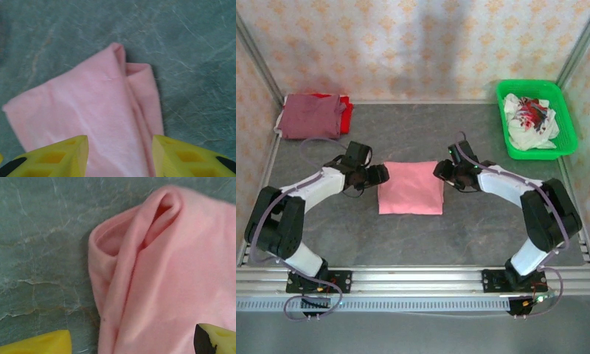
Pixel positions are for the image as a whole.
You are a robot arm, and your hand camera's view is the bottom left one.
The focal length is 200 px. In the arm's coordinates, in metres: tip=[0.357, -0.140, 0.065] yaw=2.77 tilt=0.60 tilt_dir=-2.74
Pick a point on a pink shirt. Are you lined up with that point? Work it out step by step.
Pink shirt: pixel (197, 270)
Where the gripper would land if lowered vertically: (107, 312)
Gap right in the picture ≈ 0.069 m
Gap up in the picture ≈ 0.025 m
Picture right, in the arm's axes = (cos(yaw), sin(yaw)) = (cos(2.77), sin(2.77)) = (-0.932, 0.363)
Picture up, in the arm's axes = (-sin(yaw), cos(yaw)) = (-0.363, -0.932)
Move = gap right · picture right + gap up · picture up = 0.069 · (-0.932, 0.363) + 0.025 · (-0.363, -0.932) = (-0.073, 0.002) m
New position = tip + move = (0.357, -0.140) + (-0.073, 0.002) = (0.284, -0.138) m
Distance to move = √((-0.073)² + 0.002²) = 0.073 m
Lined up (within 0.02 m)? 0.073 ≥ 0.02, so no
